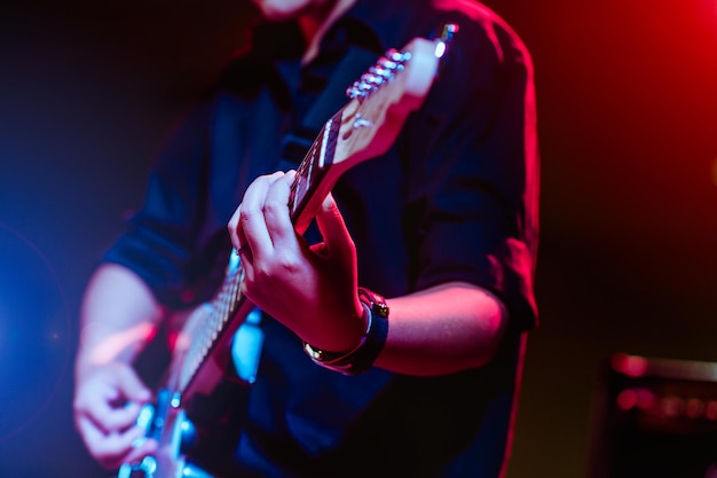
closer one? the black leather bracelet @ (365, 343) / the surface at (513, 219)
The nearer one is the black leather bracelet @ (365, 343).

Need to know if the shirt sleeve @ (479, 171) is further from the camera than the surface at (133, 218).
No.

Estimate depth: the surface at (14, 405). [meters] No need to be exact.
The camera is 1.5 m from the surface at (14, 405).

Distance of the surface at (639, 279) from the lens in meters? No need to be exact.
It's about 1.6 m away.

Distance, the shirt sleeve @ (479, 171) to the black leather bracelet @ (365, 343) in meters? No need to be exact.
0.3 m or so.

